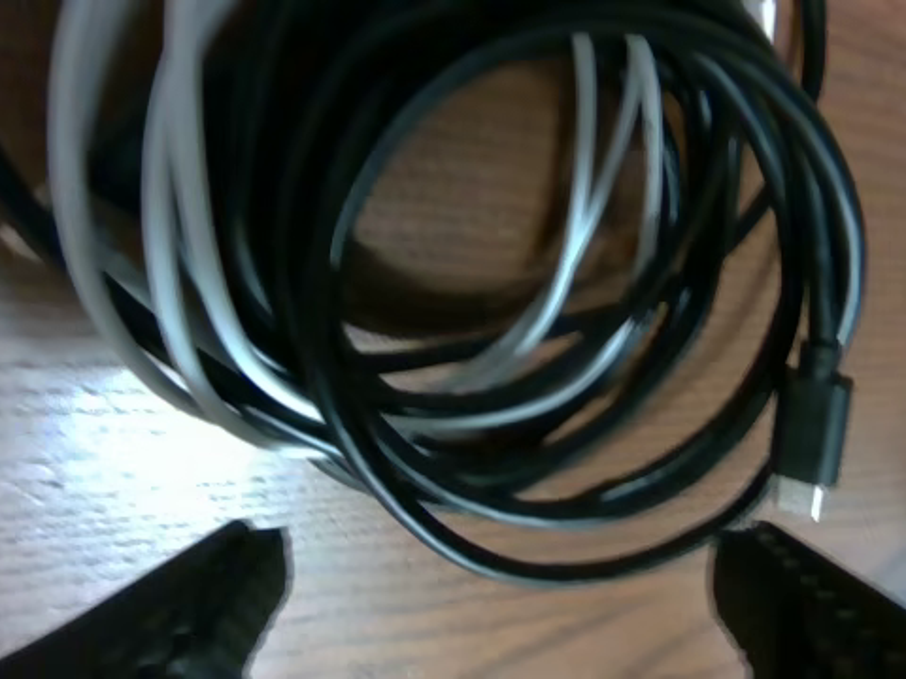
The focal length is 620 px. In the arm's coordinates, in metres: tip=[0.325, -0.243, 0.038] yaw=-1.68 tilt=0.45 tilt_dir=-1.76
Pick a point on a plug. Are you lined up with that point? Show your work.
Plug: at (814, 389)
Spot straight below the gripper: (447, 473)
Error right in the image ≈ 0.059 m
Error up in the image ≈ 0.018 m
Image right, in the arm's axes = (cos(yaw), sin(yaw)) = (cos(-1.68), sin(-1.68)) = (-0.109, -0.994)
Image up, in the arm's axes = (-sin(yaw), cos(yaw)) = (0.994, -0.109)
Move = error right × image right + error up × image up = 0.059 × (-0.109, -0.994) + 0.018 × (0.994, -0.109) = (0.011, -0.061) m
Goal = tip + move = (0.325, -0.243) + (0.011, -0.061) = (0.336, -0.304) m
Length of the move = √(0.011² + (-0.061)²) = 0.062 m
Lined up (within 0.02 m)? 0.062 ≥ 0.02, so no
